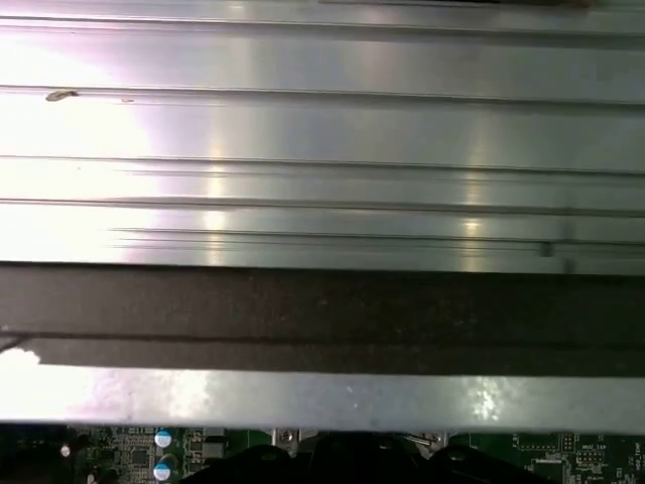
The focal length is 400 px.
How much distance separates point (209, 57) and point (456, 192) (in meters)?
0.159

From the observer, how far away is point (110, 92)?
224 mm

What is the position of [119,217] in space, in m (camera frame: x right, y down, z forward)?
(-0.117, -0.017, 0.227)

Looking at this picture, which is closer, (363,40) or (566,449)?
(566,449)

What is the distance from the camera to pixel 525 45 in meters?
0.224

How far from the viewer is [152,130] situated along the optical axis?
0.738 ft

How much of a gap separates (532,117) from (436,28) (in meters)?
0.074

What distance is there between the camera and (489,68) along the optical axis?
0.224 m

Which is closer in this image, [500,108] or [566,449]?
[566,449]

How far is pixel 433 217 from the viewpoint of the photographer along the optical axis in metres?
0.225

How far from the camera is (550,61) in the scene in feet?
0.735

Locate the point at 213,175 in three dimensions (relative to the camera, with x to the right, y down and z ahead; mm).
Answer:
(-62, -41, 227)

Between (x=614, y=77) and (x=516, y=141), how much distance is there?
6.7cm

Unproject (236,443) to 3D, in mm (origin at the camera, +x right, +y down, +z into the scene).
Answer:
(-42, 95, 191)

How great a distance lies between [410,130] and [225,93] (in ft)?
0.350

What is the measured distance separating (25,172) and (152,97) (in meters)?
0.085

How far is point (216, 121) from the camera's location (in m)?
0.224

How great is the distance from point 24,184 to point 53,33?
0.087 meters

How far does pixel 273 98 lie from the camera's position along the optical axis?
22.4cm

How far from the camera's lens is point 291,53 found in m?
0.224
